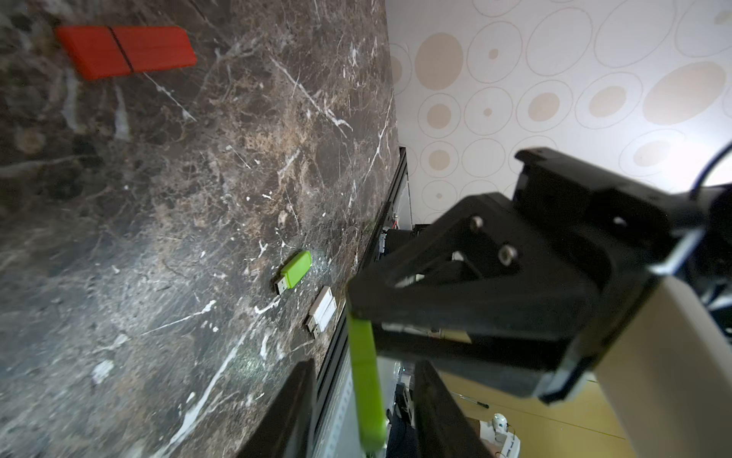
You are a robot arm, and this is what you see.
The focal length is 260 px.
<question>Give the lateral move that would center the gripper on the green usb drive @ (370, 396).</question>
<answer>Right: 0.2 cm</answer>
